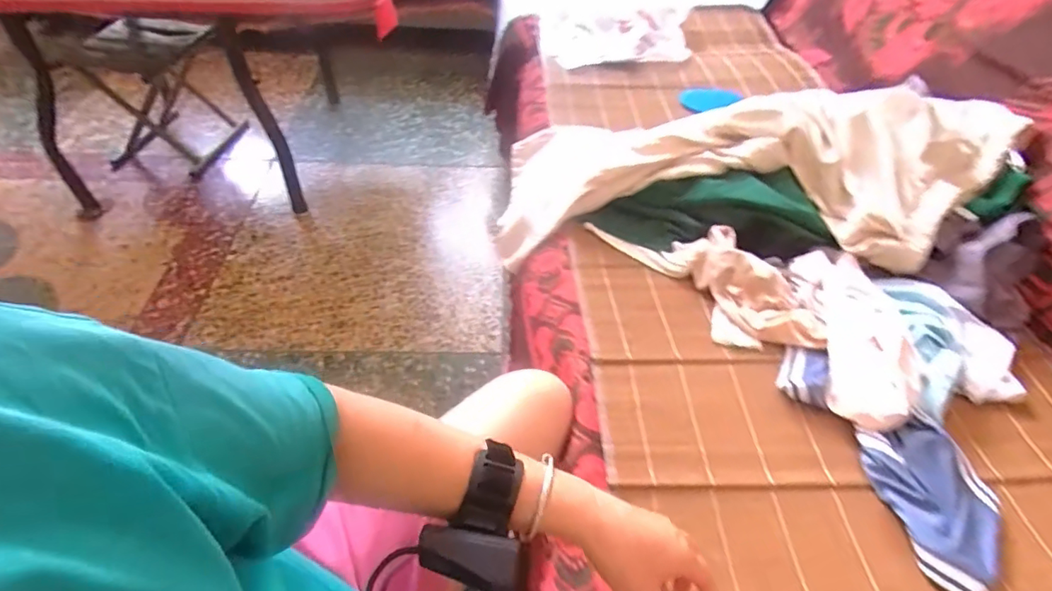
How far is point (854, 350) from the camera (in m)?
0.632
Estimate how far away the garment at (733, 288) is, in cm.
73.2
